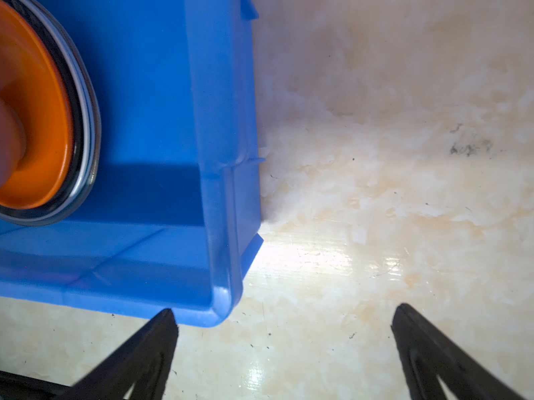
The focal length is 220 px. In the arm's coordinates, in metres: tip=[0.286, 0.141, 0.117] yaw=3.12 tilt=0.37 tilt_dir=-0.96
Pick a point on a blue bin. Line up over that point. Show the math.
Blue bin: pixel (157, 245)
Where the gripper would land: (310, 230)
Offset right in the image ≈ -0.118 m
Offset up in the image ≈ -0.007 m
Image right, in the arm's axes = (cos(yaw), sin(yaw)) = (cos(3.12), sin(3.12)) = (-1.000, 0.022)
Image up, in the arm's axes = (-sin(yaw), cos(yaw)) = (-0.022, -1.000)
Move = offset right × image right + offset up × image up = -0.118 × (-1.000, 0.022) + (-0.007) × (-0.022, -1.000) = (0.118, 0.004) m
Goal = tip + move = (0.286, 0.141) + (0.118, 0.004) = (0.404, 0.145) m
Length of the move = √(0.118² + 0.004²) = 0.118 m
Lined up before the move (within 0.02 m)? 0.118 ≥ 0.02, so no
